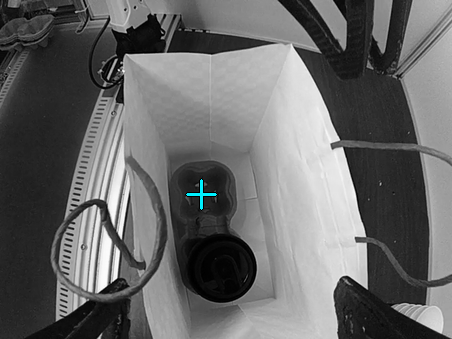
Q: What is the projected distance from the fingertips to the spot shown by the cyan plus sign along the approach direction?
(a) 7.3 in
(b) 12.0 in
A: (b)
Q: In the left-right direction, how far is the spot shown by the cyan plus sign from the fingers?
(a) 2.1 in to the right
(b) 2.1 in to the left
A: (b)
